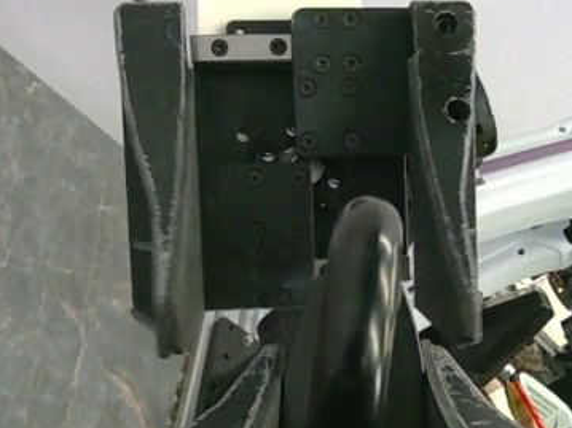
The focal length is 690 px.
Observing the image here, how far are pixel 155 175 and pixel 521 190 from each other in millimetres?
278

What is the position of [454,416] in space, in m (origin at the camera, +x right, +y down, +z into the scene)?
(0.024, 0.029, 0.095)

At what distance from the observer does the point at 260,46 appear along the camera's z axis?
21.4 centimetres

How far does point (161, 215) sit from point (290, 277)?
5.8cm

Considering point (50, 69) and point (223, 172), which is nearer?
point (223, 172)

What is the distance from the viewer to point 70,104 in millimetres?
733

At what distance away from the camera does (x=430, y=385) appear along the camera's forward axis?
111 millimetres

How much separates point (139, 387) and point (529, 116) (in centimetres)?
52.2

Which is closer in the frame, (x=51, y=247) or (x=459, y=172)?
(x=459, y=172)

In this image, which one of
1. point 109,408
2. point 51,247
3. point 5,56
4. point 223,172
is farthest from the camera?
point 5,56

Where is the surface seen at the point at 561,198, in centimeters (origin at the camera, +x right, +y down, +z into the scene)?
(17.2, -1.0, 41.5)

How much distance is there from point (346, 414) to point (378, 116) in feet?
0.392

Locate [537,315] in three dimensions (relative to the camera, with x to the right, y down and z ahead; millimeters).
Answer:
(340, 137, 892)

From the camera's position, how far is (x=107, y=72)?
757mm

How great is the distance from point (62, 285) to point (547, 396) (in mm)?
1138

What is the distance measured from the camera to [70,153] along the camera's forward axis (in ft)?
2.246

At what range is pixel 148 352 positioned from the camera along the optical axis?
1.952 feet

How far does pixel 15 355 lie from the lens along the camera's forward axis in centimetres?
49.9

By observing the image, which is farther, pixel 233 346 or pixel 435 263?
pixel 233 346

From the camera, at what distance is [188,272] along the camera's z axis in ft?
0.581

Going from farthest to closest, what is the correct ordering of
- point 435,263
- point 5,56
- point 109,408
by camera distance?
point 5,56, point 109,408, point 435,263

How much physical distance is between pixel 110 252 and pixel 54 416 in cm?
18.3

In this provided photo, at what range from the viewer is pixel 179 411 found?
575mm
